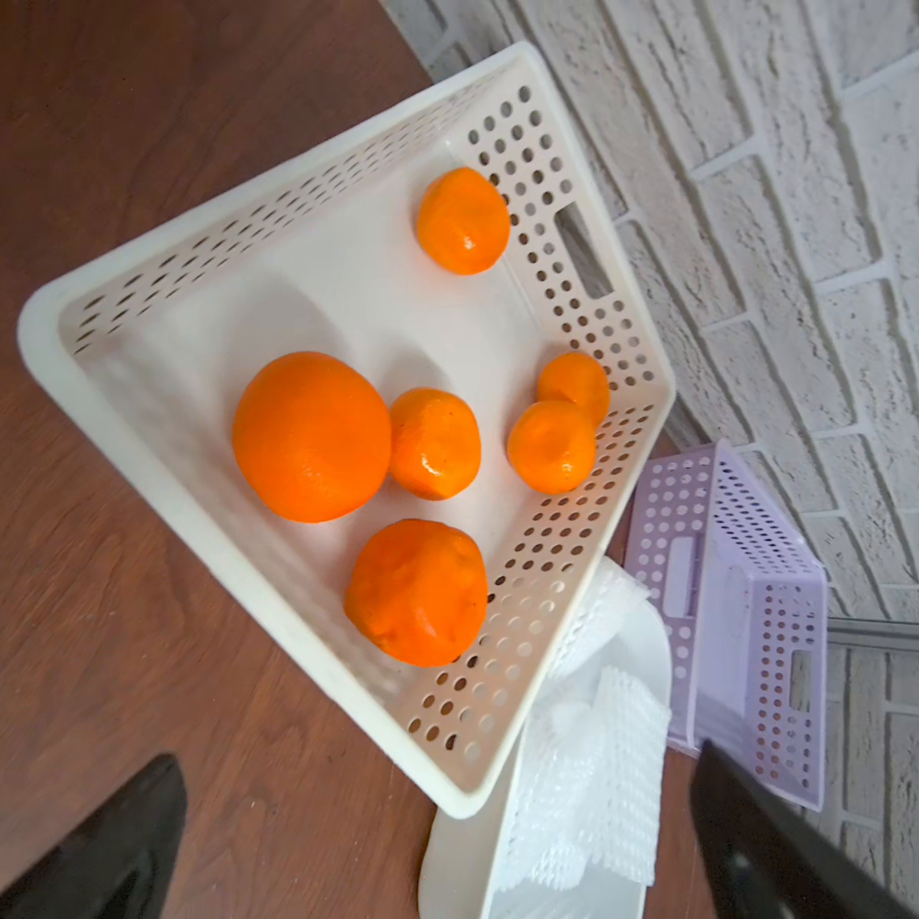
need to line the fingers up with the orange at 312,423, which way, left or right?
left
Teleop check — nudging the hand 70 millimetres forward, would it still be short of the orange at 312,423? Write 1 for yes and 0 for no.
1
